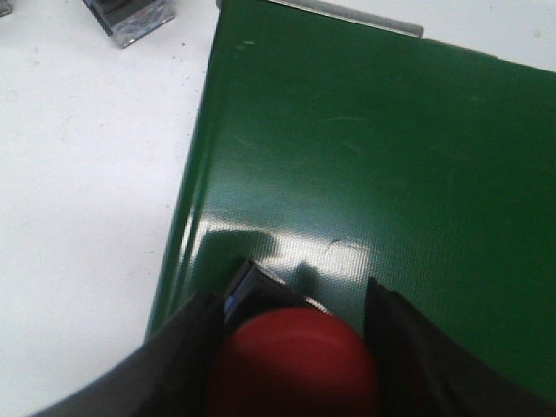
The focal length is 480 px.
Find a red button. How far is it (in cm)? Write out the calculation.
Location: (295, 393)
Edges: (208, 388), (377, 388)
Apparent span = 377 - 208 = 169 px
Actual span ≈ 3.7 cm
Depth = focal length · actual span / apparent span = 480 · 3.7 / 169 = 10.5 cm
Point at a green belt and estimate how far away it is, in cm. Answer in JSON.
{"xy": [420, 176], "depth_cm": 18.7}
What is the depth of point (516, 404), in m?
0.072
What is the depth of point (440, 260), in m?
0.185
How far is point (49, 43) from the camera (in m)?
0.244
